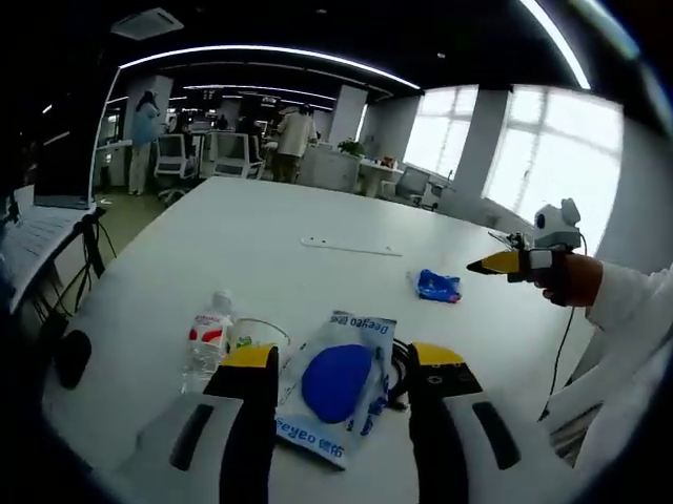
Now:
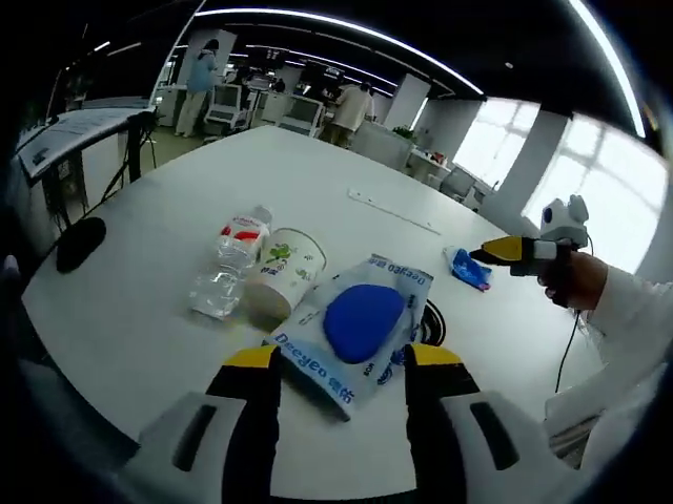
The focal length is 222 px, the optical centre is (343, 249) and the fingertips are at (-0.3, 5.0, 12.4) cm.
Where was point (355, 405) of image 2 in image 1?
[347, 457]
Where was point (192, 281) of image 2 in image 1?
[181, 378]
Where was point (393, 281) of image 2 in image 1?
[358, 336]
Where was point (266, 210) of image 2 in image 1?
[224, 297]
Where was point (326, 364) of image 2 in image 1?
[313, 429]
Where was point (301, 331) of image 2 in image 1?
[284, 406]
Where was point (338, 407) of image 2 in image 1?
[331, 463]
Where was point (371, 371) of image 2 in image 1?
[353, 426]
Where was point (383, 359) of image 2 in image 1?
[361, 414]
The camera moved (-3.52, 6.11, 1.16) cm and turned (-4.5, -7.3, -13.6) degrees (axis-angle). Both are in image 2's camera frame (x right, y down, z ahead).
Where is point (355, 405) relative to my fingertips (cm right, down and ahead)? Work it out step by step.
Same point in image 1: (347, 457)
Lens distortion: too large to triangulate
Depth by eye ≈ 15.7 cm
Right of the camera ≈ 1.1 cm
Down from the camera ≈ 13.5 cm
Offset = (right, down, depth) − fingertips = (1.1, 13.5, 15.7) − (-0.3, 5.0, 12.4) = (1.4, 8.5, 3.3) cm
Between the fingers? no
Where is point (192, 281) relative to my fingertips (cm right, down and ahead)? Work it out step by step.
Same point in image 1: (181, 378)
Lens distortion: too large to triangulate
Depth by eye ≈ 20.6 cm
Right of the camera ≈ -16.9 cm
Down from the camera ≈ 3.7 cm
Offset = (right, down, depth) − fingertips = (-16.9, 3.7, 20.6) − (-0.3, 5.0, 12.4) = (-16.6, -1.3, 8.2) cm
Between the fingers? no
